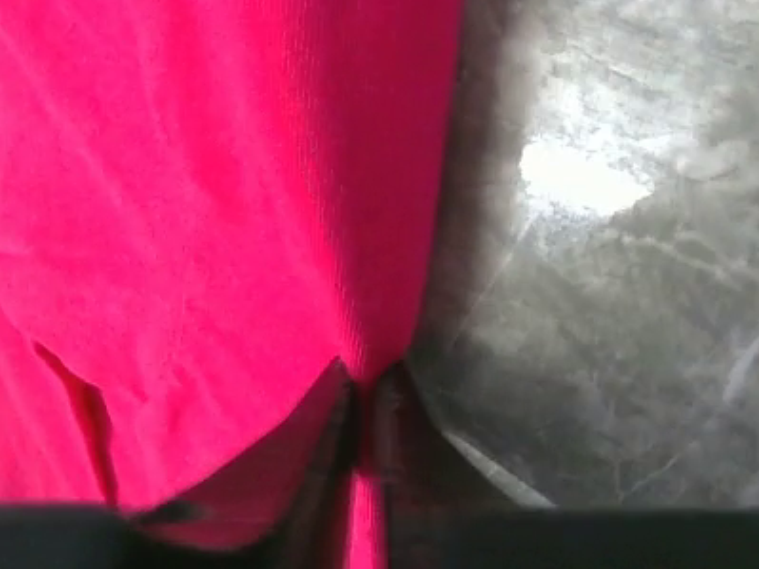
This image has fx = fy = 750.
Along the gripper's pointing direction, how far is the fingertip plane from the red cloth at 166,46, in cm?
Still 4.5 cm.
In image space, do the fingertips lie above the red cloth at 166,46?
No.
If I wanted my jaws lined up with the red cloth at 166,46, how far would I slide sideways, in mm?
About 39 mm to the left, I think.
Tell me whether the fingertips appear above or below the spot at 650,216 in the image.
In the image, the fingertips are below the spot at 650,216.
